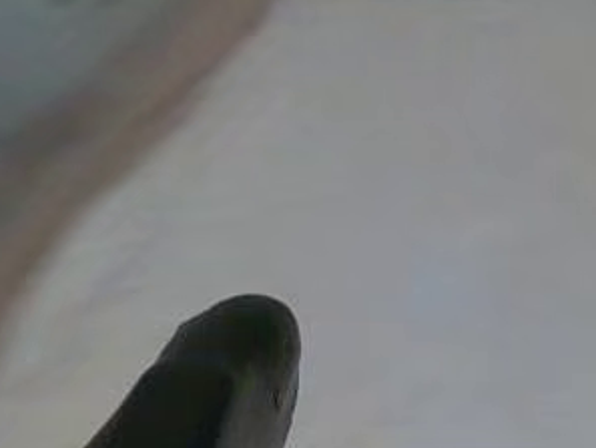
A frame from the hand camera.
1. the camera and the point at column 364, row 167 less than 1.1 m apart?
yep
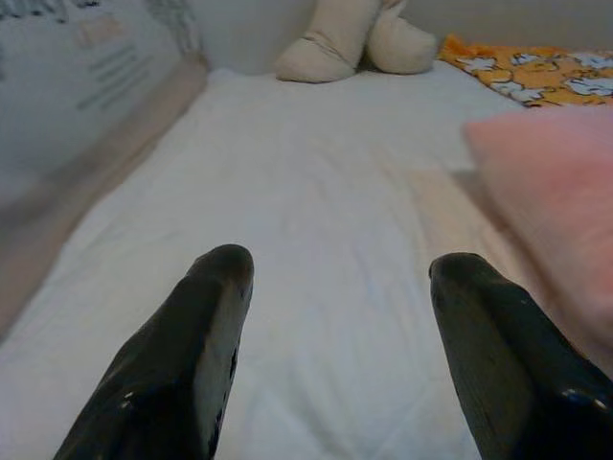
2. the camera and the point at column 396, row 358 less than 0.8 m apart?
yep
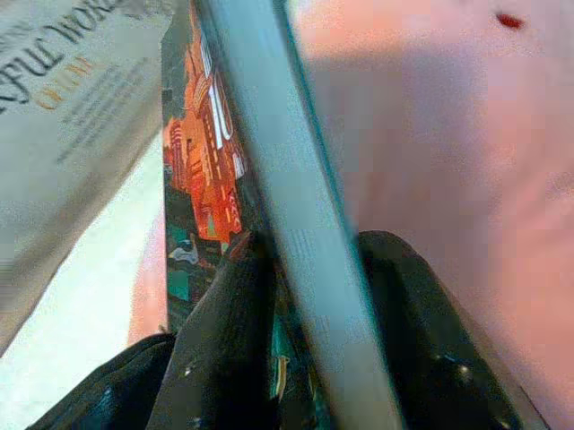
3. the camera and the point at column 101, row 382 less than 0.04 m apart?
nope
